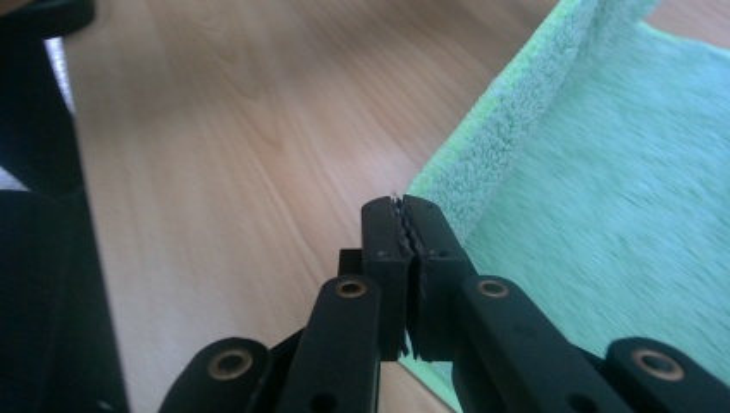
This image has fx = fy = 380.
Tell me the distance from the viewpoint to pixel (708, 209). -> ~17.1 cm
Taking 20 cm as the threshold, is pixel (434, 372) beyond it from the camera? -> no
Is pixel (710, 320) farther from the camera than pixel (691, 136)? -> no
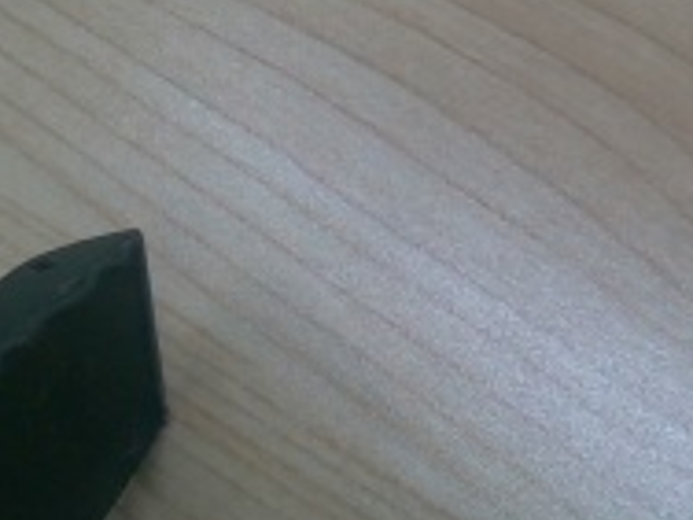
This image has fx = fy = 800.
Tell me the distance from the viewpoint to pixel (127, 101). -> ~12.2 cm
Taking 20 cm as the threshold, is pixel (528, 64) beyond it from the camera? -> no
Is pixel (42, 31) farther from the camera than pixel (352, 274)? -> yes
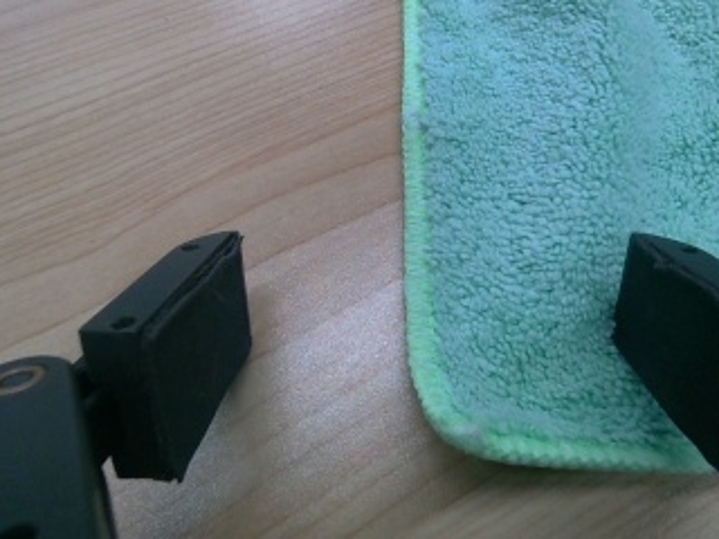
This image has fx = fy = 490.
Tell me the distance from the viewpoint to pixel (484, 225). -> ~9.8 cm
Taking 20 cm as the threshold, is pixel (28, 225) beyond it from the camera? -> no
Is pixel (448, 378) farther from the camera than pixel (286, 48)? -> no
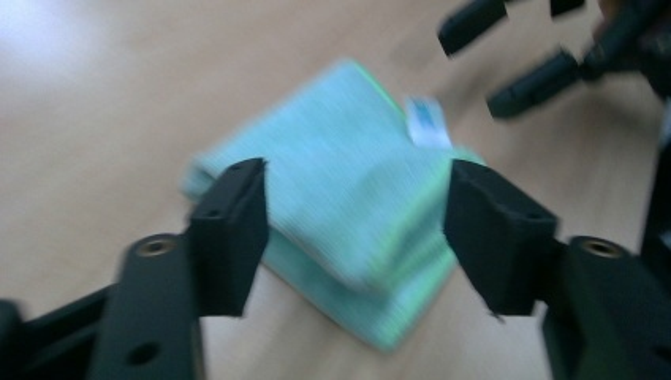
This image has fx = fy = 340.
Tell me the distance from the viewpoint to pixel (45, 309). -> ~15.0 cm
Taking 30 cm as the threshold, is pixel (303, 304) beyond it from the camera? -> no
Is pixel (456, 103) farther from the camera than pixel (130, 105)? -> yes
